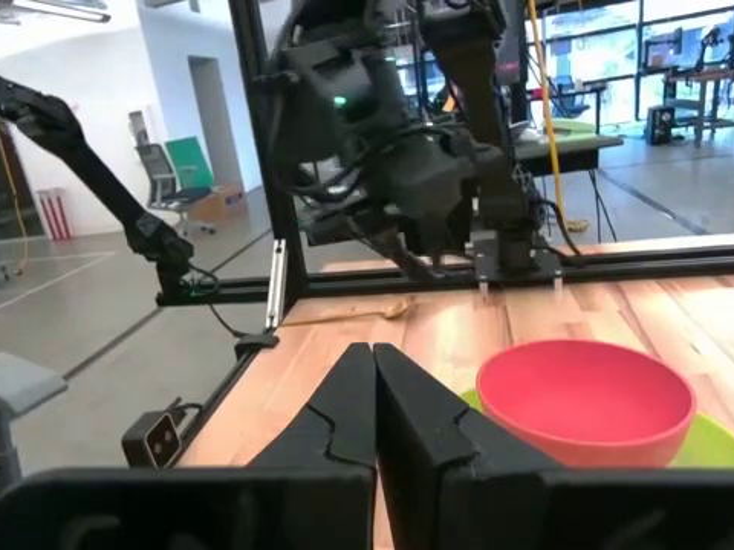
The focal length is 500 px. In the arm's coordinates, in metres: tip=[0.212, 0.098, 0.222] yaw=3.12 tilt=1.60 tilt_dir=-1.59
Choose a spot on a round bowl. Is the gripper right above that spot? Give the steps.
Round bowl: pixel (587, 397)
Going straight down, the gripper lands: below the image
Offset right in the image ≈ 0.182 m
Offset up in the image ≈ 0.275 m
Image right, in the arm's axes = (cos(yaw), sin(yaw)) = (cos(3.12), sin(3.12)) = (-1.000, 0.022)
Image up, in the arm's axes = (-sin(yaw), cos(yaw)) = (-0.022, -1.000)
Move = offset right × image right + offset up × image up = 0.182 × (-1.000, 0.022) + 0.275 × (-0.022, -1.000) = (-0.188, -0.271) m
Target = tip + move = (0.212, 0.098) + (-0.188, -0.271) = (0.024, -0.173) m
Length of the move = √((-0.188)² + (-0.271)²) = 0.330 m
Lined up (within 0.02 m)? 0.330 ≥ 0.02, so no
